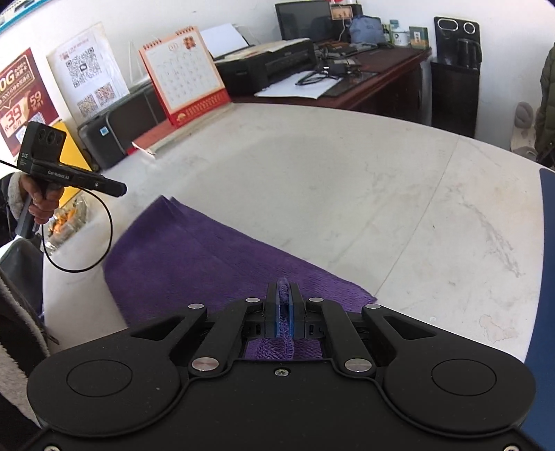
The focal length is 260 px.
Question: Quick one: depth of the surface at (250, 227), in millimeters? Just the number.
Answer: 299

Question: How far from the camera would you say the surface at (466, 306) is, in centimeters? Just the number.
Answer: 16.8

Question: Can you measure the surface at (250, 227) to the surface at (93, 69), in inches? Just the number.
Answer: 29.1

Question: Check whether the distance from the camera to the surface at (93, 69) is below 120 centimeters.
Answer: yes

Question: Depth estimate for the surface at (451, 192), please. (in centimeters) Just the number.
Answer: 25.9

